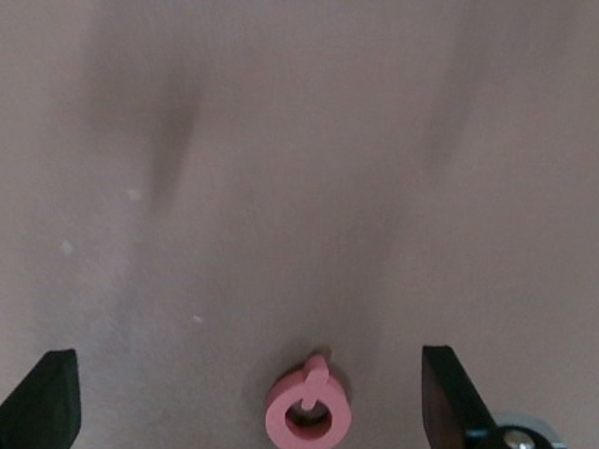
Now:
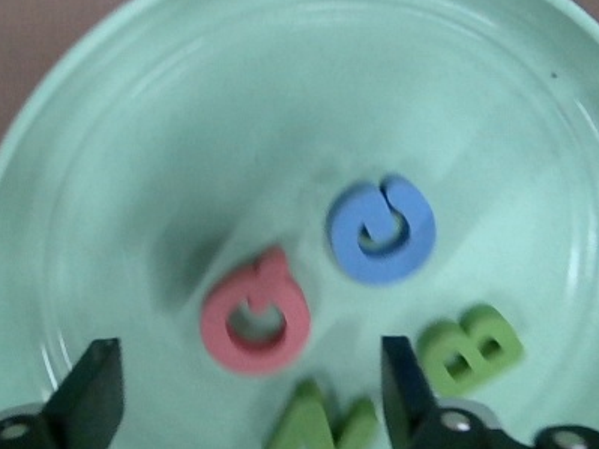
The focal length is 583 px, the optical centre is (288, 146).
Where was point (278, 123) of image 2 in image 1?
out of view
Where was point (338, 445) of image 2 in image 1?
out of view
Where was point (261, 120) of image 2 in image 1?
out of view
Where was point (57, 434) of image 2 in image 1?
on the gripper
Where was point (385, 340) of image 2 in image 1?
on the gripper
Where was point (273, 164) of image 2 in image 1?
out of view
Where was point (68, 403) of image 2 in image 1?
on the gripper
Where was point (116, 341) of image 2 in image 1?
on the gripper
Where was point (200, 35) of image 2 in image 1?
out of view
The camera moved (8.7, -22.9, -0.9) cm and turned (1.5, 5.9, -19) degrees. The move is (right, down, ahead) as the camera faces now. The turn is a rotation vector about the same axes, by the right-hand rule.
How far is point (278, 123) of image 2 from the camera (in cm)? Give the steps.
Match in image 1: out of view, so can't triangulate
Depth: about 16.7 cm
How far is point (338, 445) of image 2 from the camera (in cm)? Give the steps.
Match in image 1: out of view, so can't triangulate
Depth: about 18.9 cm
